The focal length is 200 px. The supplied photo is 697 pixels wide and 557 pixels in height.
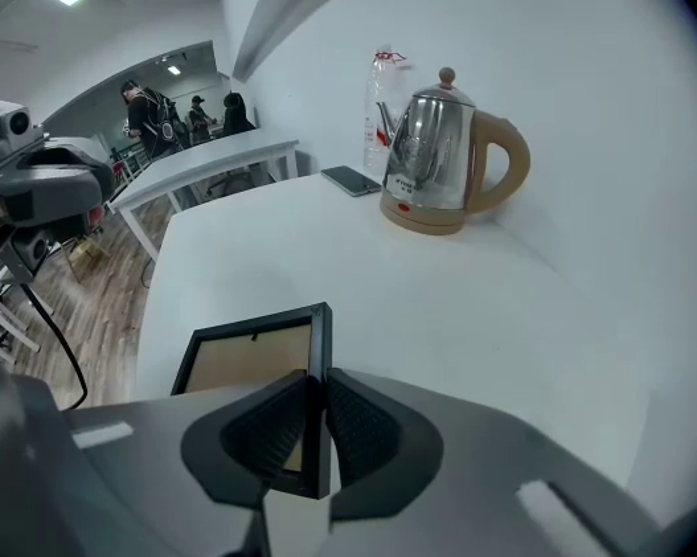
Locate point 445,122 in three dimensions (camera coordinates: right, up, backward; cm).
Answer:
(13.9, 21.0, -22.1)

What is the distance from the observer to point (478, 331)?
203 millimetres

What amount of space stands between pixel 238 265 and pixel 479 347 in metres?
0.316

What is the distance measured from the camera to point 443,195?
275 millimetres

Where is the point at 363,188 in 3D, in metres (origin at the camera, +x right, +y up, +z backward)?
(0.034, 0.194, -0.409)

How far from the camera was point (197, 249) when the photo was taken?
0.278 meters

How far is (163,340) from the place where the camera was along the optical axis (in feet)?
0.557

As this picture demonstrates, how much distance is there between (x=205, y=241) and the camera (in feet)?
0.959

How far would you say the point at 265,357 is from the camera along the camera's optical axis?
0.407 ft

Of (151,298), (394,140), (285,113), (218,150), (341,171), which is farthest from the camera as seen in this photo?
(285,113)

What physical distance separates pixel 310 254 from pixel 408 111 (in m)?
0.269

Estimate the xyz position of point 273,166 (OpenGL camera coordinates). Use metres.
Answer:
(-0.841, 1.303, -1.991)

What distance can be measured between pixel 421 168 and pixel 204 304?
354 mm

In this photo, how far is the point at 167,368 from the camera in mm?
150

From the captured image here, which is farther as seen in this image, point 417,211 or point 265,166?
point 265,166

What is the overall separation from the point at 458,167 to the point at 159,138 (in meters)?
2.766

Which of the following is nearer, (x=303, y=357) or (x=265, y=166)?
(x=303, y=357)

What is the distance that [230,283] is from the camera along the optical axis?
0.234m

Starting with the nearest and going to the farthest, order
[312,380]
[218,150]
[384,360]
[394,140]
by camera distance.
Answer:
[312,380] < [384,360] < [394,140] < [218,150]

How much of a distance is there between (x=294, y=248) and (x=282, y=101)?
4.795ft

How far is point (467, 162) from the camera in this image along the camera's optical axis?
0.243 meters

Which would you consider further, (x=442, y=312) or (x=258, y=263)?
(x=258, y=263)

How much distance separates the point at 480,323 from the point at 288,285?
23.0cm
